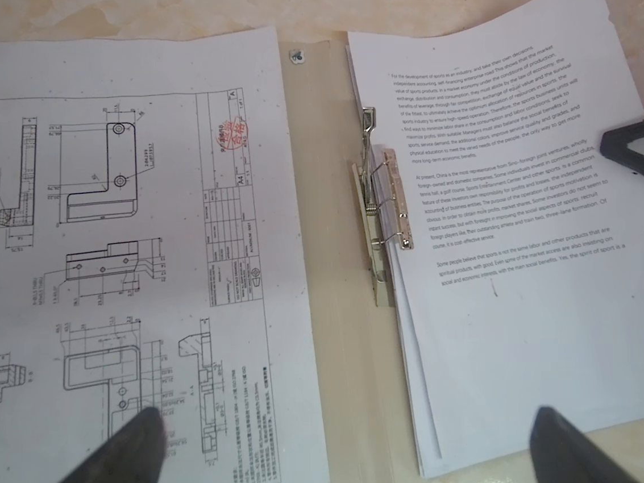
Tell me the gap between the fingertips and the drawing sheet at pixel 125,298. Report lengths in centimetres.
=> Roughly 19.9 centimetres.
